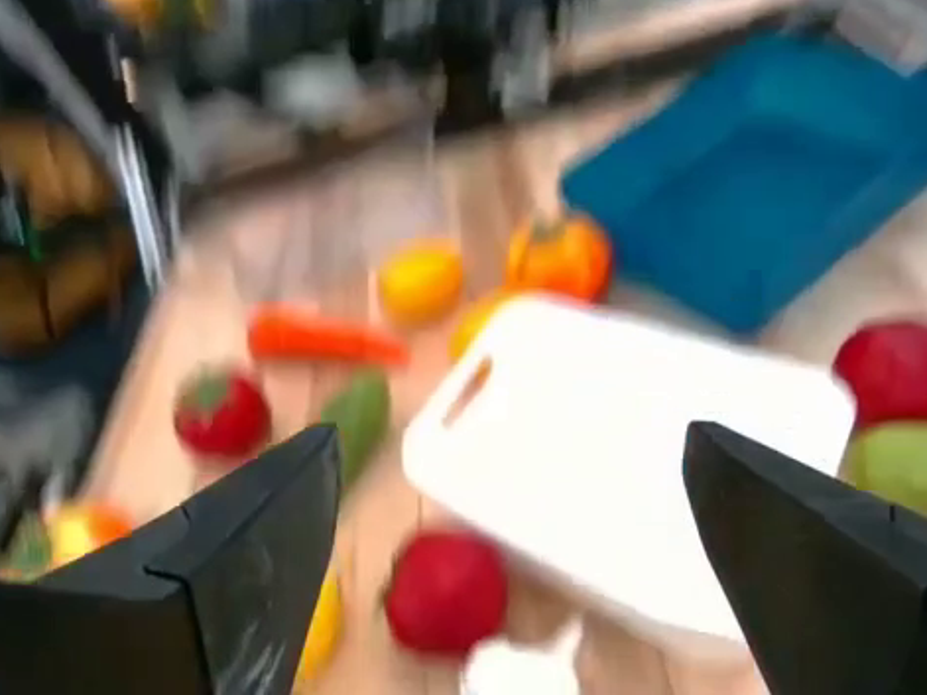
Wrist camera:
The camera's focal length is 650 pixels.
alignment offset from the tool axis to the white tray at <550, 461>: 4.9 cm right and 14.6 cm down
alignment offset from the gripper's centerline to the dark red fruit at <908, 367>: 22.5 cm right and 7.1 cm down
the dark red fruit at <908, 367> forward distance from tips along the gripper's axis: 20.7 cm
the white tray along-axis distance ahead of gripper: 24.0 cm
